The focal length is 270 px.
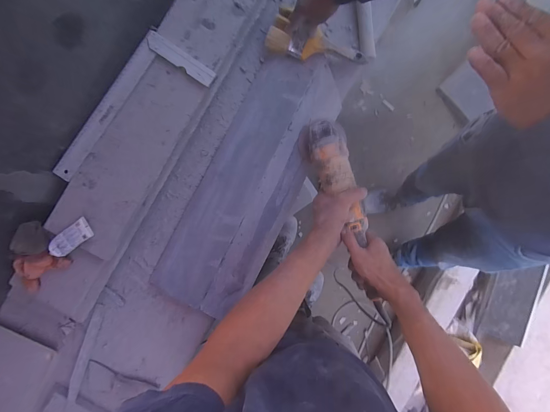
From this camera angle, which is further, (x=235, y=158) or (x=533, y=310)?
(x=533, y=310)

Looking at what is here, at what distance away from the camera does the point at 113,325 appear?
0.640 meters

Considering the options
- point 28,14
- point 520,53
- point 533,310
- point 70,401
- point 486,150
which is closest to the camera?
point 520,53

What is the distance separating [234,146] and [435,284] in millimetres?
1092

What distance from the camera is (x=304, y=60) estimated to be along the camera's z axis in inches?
24.15

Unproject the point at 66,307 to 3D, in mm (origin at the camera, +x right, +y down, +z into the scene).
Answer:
(-462, 224, 592)

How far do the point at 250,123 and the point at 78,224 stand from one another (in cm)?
42.4

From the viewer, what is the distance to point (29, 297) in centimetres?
58.4

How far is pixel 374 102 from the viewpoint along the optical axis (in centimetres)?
142.7

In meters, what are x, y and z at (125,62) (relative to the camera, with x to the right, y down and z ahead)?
(-0.310, -0.298, 0.554)

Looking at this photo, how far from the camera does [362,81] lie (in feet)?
4.635

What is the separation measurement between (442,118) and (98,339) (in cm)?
174.2

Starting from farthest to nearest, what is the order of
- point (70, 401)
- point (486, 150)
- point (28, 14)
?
point (70, 401) > point (486, 150) > point (28, 14)

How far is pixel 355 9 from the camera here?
0.624 metres

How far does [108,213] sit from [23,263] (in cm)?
18.2

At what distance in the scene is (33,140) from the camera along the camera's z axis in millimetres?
497

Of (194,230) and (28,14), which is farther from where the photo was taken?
(194,230)

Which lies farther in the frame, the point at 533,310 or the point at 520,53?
the point at 533,310

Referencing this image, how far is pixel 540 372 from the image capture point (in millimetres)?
1199

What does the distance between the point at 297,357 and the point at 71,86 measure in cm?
62.3

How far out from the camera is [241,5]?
57.2cm

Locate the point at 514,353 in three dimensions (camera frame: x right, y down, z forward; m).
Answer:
(1.075, 0.663, 1.200)

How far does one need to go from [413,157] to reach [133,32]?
4.425 feet
